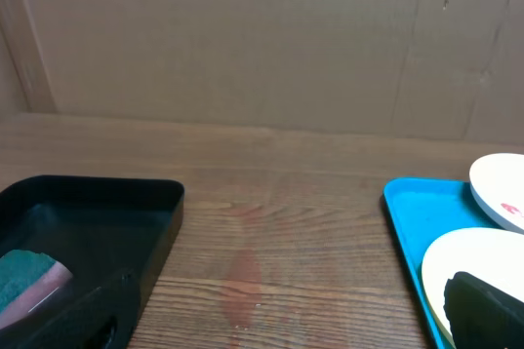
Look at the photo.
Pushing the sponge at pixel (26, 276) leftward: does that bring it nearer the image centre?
No

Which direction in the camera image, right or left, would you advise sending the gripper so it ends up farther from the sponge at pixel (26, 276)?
Right

